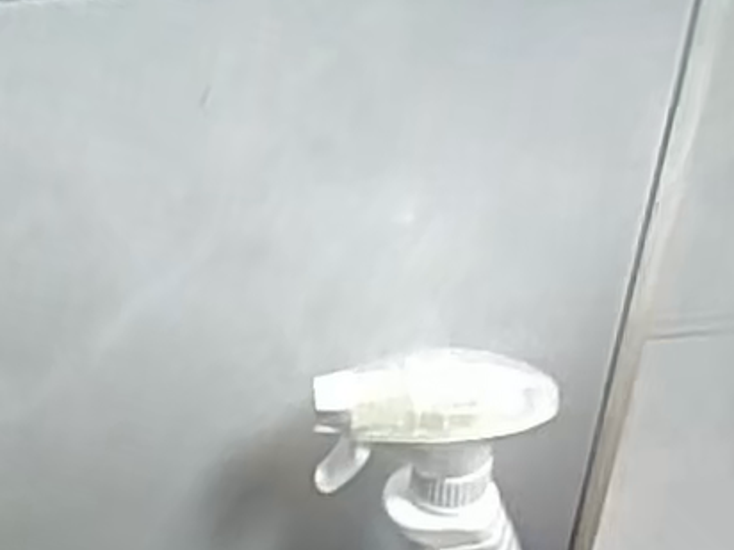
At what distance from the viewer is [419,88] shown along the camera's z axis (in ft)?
1.50

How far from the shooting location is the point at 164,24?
1.379 feet

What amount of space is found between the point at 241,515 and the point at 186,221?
0.17m

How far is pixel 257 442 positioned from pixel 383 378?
0.11 meters

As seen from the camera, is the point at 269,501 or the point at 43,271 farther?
the point at 269,501

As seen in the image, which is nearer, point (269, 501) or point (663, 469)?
point (269, 501)

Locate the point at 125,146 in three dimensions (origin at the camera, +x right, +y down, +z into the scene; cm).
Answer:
(-8.7, -4.6, 45.1)

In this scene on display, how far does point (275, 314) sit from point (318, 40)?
12.5cm

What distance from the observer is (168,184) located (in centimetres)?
46.4

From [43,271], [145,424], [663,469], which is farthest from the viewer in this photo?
[663,469]

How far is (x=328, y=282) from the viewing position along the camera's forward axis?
510 millimetres

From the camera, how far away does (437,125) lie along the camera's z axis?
18.52 inches

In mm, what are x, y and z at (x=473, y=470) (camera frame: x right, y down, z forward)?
(40, 75, 480)

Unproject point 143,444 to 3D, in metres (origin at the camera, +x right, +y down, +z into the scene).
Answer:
(-0.099, 0.074, 0.540)

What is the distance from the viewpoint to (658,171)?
0.51 meters

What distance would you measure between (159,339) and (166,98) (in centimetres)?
11.0

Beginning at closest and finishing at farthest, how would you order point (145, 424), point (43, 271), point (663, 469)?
1. point (43, 271)
2. point (145, 424)
3. point (663, 469)

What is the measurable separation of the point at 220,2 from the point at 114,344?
153mm

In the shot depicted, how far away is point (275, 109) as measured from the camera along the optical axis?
0.45 m

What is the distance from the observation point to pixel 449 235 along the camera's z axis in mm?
508

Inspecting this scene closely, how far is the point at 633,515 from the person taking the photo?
1.05 metres

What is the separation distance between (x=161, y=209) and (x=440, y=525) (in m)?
0.17
